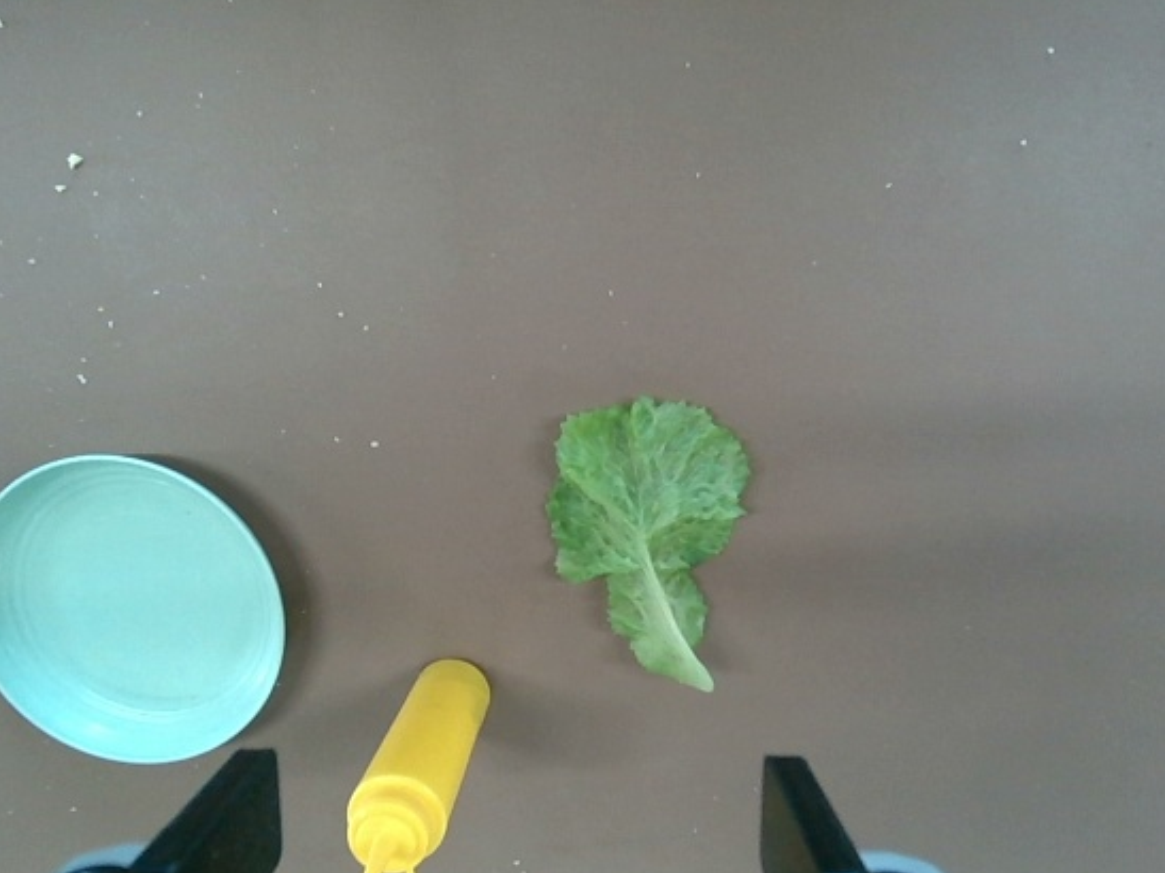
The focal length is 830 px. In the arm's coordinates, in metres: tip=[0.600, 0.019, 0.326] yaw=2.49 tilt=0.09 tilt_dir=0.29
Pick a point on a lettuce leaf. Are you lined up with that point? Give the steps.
Lettuce leaf: pixel (650, 486)
Going straight down, the gripper lands at: (587, 476)
Error right in the image ≈ 0.035 m
Error up in the image ≈ -0.006 m
Image right, in the arm's axes = (cos(yaw), sin(yaw)) = (cos(2.49), sin(2.49)) = (-0.795, 0.606)
Image up, in the arm's axes = (-sin(yaw), cos(yaw)) = (-0.606, -0.795)
Move = error right * image right + error up * image up = 0.035 * (-0.795, 0.606) + (-0.006) * (-0.606, -0.795) = (-0.024, 0.026) m
Target = tip + move = (0.600, 0.019) + (-0.024, 0.026) = (0.576, 0.045) m
Distance to move = sqrt((-0.024)^2 + 0.026^2) = 0.035 m
Lined up (within 0.02 m)? 0.035 >= 0.02, so no
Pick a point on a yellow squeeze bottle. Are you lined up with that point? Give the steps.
Yellow squeeze bottle: pixel (399, 805)
Going straight down, the gripper lands at: (587, 476)
Error right in the image ≈ -0.083 m
Error up in the image ≈ -0.126 m
Image right, in the arm's axes = (cos(yaw), sin(yaw)) = (cos(2.49), sin(2.49)) = (-0.795, 0.606)
Image up, in the arm's axes = (-sin(yaw), cos(yaw)) = (-0.606, -0.795)
Move = error right * image right + error up * image up = -0.083 * (-0.795, 0.606) + (-0.126) * (-0.606, -0.795) = (0.142, 0.050) m
Target = tip + move = (0.600, 0.019) + (0.142, 0.050) = (0.742, 0.069) m
Distance to move = sqrt(0.142^2 + 0.050^2) = 0.151 m
Lined up (within 0.02 m)? 0.151 >= 0.02, so no
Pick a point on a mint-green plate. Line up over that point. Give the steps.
Mint-green plate: pixel (120, 597)
Going straight down, the gripper lands at: (587, 476)
Error right in the image ≈ -0.295 m
Error up in the image ≈ -0.079 m
Image right, in the arm's axes = (cos(yaw), sin(yaw)) = (cos(2.49), sin(2.49)) = (-0.795, 0.606)
Image up, in the arm's axes = (-sin(yaw), cos(yaw)) = (-0.606, -0.795)
Move = error right * image right + error up * image up = -0.295 * (-0.795, 0.606) + (-0.079) * (-0.606, -0.795) = (0.282, -0.116) m
Target = tip + move = (0.600, 0.019) + (0.282, -0.116) = (0.882, -0.097) m
Distance to move = sqrt(0.282^2 + (-0.116)^2) = 0.305 m
Lined up to begin with (within 0.02 m)? 0.305 >= 0.02, so no
